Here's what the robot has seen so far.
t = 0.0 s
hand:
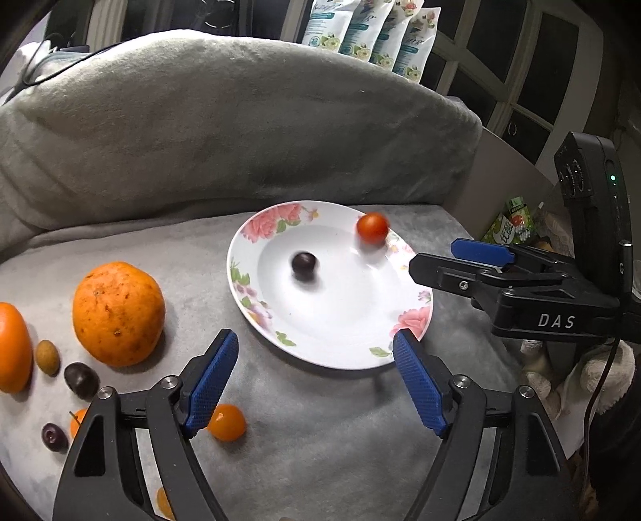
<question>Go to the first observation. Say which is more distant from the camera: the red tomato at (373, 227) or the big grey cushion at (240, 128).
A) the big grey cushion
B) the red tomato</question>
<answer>B</answer>
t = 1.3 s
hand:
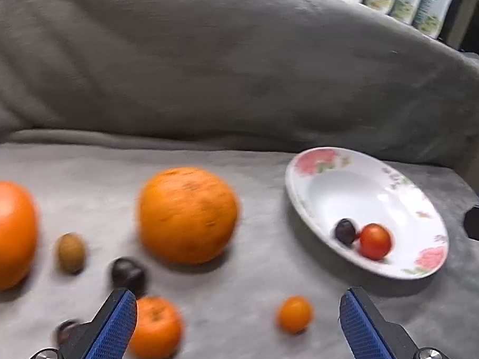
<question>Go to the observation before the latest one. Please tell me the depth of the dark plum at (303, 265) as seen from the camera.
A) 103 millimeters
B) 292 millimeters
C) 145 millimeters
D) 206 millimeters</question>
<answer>D</answer>
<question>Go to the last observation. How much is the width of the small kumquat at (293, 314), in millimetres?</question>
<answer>25 millimeters</answer>
